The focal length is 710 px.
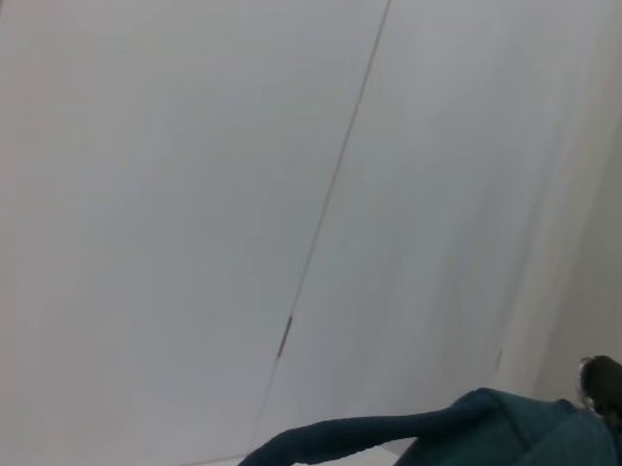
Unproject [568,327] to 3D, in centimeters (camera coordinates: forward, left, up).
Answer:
(148.5, -53.6, -19.7)

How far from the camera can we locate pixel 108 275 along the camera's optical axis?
49.6cm

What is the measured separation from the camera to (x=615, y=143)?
1.492 meters

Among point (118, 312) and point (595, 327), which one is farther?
point (595, 327)

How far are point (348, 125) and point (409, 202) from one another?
17.6cm

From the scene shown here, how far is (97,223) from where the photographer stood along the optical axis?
47.8 centimetres

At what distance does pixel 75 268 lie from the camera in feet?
1.554

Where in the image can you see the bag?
(511, 458)

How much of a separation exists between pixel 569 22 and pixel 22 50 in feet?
2.972

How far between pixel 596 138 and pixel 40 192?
3.887ft

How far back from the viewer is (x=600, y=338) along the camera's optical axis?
4.763 feet

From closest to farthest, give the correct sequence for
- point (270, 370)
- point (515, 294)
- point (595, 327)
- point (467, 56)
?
point (270, 370) < point (467, 56) < point (515, 294) < point (595, 327)

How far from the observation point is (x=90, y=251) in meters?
0.480

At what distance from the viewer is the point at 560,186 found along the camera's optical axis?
1.262 metres

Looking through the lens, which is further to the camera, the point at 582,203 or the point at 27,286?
the point at 582,203

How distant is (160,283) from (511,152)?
65.4 centimetres

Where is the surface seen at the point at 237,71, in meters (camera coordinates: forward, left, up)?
(0.542, 0.055, 0.122)

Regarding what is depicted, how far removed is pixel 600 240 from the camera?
4.859ft
